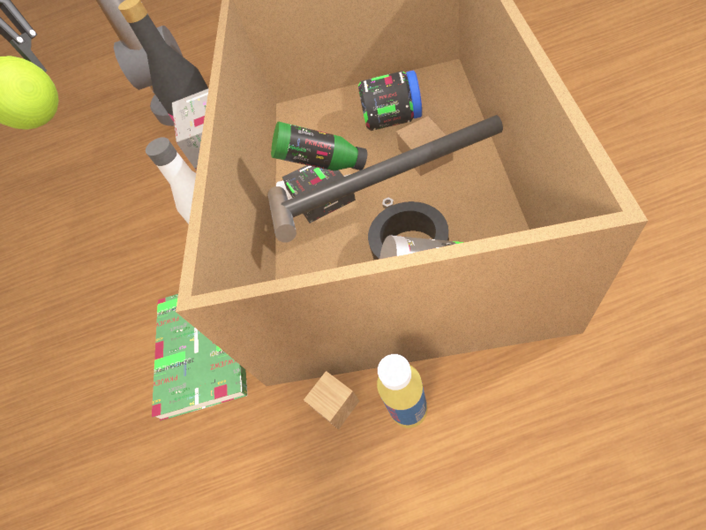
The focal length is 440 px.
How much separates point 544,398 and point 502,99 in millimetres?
405

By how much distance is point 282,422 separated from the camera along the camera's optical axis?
0.539 metres

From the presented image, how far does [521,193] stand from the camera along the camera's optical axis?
0.616 m

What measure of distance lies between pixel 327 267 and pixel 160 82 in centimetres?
36.5

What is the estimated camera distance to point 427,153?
0.579 meters

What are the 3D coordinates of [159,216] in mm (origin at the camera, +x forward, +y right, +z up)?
(786, -350, 87)

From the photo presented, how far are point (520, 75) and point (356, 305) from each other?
0.352m

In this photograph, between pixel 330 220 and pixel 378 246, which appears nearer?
pixel 378 246

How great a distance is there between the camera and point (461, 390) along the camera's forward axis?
0.516m

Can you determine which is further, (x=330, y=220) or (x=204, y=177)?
(x=330, y=220)

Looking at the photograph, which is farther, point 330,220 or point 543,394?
point 330,220

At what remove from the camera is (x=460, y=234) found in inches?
24.81

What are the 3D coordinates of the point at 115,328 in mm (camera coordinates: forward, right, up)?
(672, -367, -97)

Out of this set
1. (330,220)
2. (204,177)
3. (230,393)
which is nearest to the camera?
(204,177)

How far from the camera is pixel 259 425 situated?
54.4 centimetres

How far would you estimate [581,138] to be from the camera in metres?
0.399

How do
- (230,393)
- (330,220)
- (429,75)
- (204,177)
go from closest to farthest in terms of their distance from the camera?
(204,177) → (230,393) → (330,220) → (429,75)

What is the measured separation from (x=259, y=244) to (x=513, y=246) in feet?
1.212

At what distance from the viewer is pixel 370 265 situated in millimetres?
372

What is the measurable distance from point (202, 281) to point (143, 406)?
28.0cm

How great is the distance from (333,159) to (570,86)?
47.5 centimetres

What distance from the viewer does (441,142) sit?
0.579 m

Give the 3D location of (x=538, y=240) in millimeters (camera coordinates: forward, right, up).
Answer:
(352, 150, 20)
